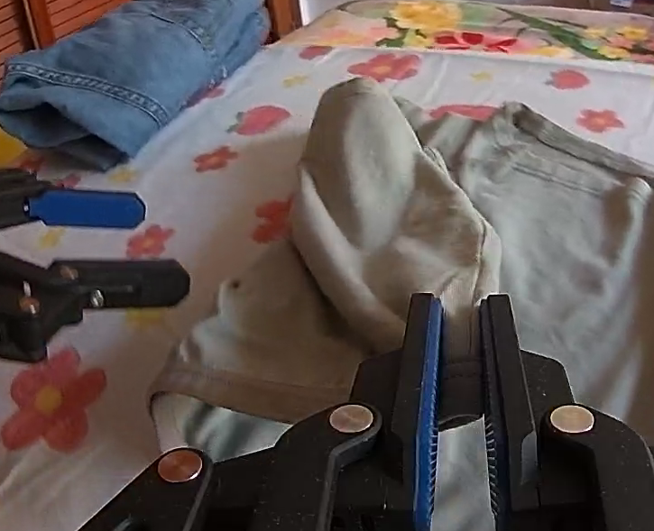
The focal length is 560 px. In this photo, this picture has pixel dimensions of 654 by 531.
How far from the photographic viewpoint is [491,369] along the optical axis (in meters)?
0.098

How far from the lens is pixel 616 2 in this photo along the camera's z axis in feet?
5.238

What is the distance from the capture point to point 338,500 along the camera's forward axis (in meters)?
0.075

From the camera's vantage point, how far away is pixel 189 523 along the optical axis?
6.9 cm

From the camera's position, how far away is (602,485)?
0.212 feet

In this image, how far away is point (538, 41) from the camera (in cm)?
107.8

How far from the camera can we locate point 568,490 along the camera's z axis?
7.0cm

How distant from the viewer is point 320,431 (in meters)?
0.083

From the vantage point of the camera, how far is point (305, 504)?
0.069 meters
